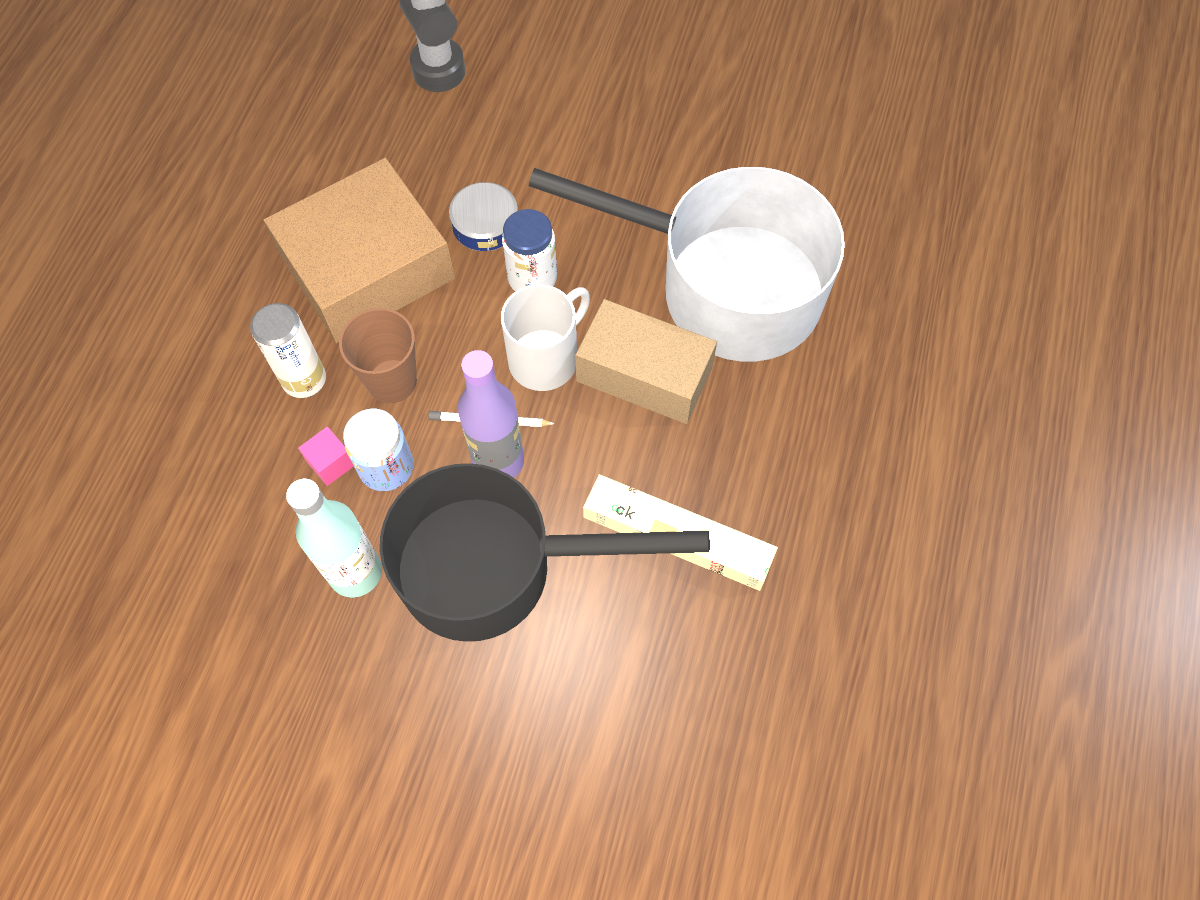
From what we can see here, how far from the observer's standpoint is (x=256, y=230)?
140.6 cm

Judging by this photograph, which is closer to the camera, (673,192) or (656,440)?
(656,440)

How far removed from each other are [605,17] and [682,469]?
2.259 feet

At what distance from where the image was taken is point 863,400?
4.287 ft

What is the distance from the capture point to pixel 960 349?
1334mm

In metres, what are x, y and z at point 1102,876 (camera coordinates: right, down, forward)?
(0.495, 0.420, 1.095)

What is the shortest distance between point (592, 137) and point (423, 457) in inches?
19.61

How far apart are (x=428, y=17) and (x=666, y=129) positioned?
333 mm

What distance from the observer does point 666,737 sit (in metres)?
1.150

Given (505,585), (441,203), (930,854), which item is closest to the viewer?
(930,854)

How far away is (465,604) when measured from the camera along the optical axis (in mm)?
1204

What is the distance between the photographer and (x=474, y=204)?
1.379m

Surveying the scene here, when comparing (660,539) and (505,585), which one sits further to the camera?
(505,585)

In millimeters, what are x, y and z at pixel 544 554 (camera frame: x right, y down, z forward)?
(-57, 107, 1140)

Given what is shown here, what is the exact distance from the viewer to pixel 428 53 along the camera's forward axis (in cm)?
144.7

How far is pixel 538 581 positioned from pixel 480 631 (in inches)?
3.13

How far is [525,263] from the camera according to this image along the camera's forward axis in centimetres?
129.2

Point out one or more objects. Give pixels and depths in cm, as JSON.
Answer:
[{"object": "box", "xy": [361, 246], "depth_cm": 130.2}]
